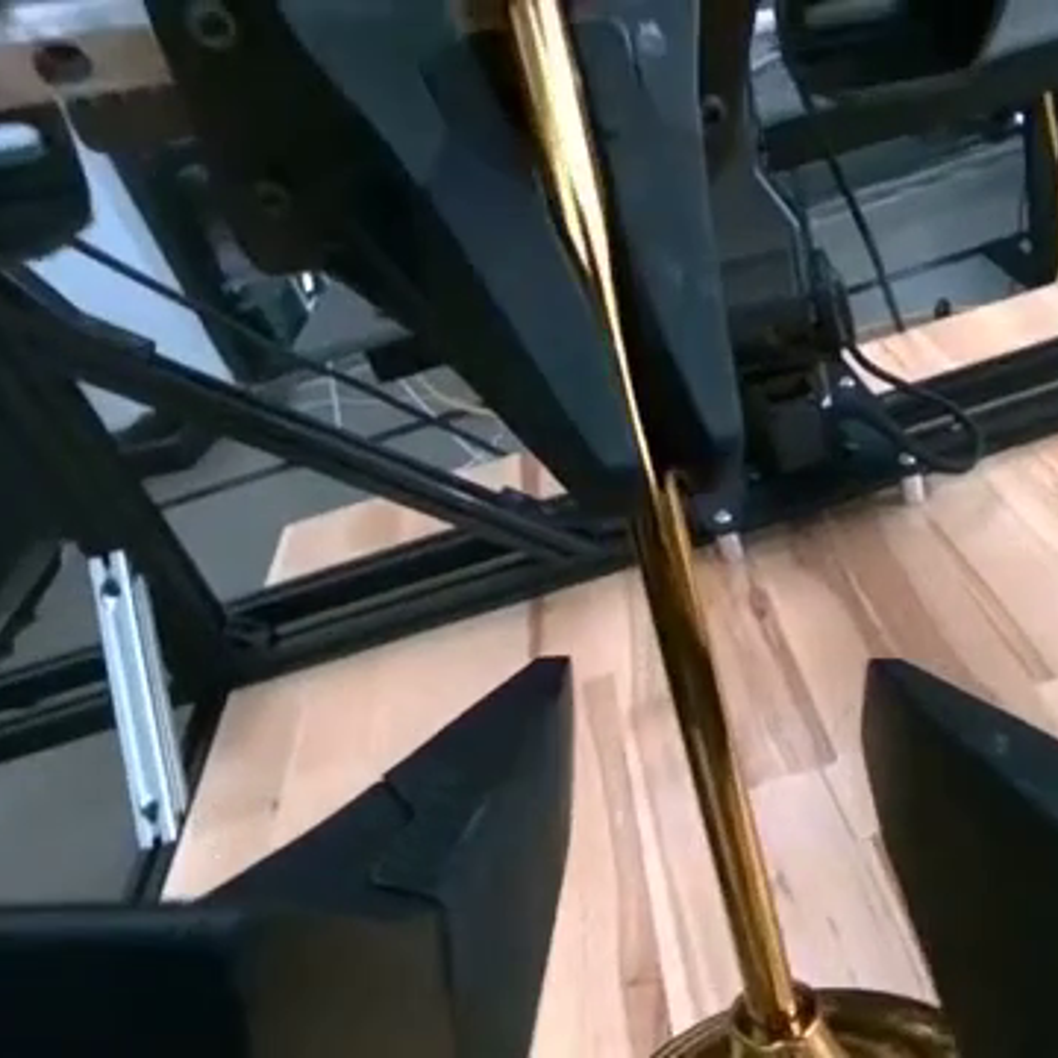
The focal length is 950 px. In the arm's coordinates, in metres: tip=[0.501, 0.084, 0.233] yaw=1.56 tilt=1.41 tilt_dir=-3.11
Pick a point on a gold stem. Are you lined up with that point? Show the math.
Gold stem: pixel (551, 69)
Where the gripper would land if it went straight down: (736, 689)
Error right in the image: about 0.000 m
Error up in the image: about 0.024 m
Image right, in the arm's axes = (cos(yaw), sin(yaw)) = (cos(1.56), sin(1.56)) = (0.011, 1.000)
Image up, in the arm's axes = (-sin(yaw), cos(yaw)) = (-1.000, 0.011)
Move = error right * image right + error up * image up = 0.000 * (0.011, 1.000) + 0.024 * (-1.000, 0.011) = (-0.024, 0.000) m
Goal = tip + move = (0.501, 0.084) + (-0.024, 0.000) = (0.477, 0.084) m
Length of the move = sqrt((-0.024)^2 + 0.000^2) = 0.024 m
Lined up (within 0.02 m)? 0.024 >= 0.02, so no
